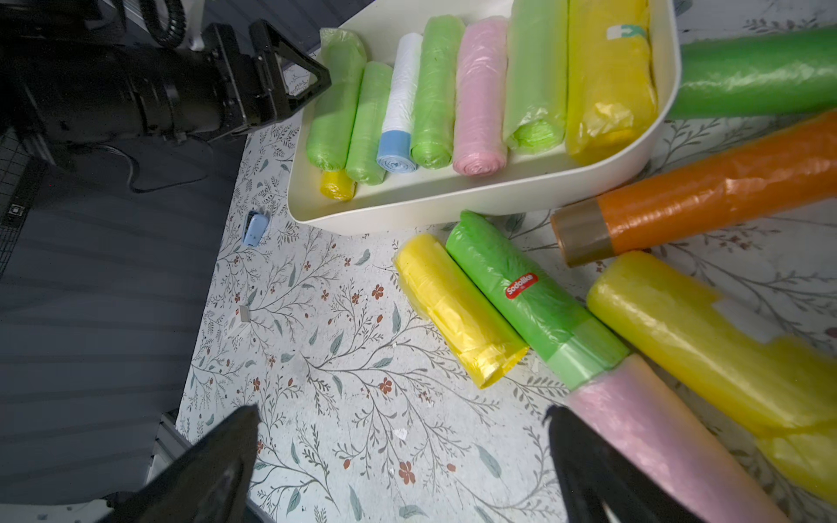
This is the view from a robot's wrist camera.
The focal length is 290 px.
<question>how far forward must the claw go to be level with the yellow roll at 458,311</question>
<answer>approximately 130 mm</answer>
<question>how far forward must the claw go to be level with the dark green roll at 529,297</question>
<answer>approximately 115 mm</answer>
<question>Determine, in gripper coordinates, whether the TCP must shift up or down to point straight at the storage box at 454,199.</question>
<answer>up</answer>
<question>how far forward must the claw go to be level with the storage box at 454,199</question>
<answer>approximately 166 mm</answer>
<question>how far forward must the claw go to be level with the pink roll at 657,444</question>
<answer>approximately 35 mm</answer>
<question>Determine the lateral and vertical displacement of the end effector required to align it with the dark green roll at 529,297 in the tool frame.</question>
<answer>right 88 mm; down 31 mm</answer>
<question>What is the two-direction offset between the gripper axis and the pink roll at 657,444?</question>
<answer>right 132 mm; down 63 mm</answer>
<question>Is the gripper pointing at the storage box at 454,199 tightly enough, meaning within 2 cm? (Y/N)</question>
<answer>N</answer>
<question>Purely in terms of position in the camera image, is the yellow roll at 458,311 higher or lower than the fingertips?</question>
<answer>higher</answer>
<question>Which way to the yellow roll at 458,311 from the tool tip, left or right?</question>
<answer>right</answer>
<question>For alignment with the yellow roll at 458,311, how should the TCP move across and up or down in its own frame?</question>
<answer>right 41 mm; down 54 mm</answer>
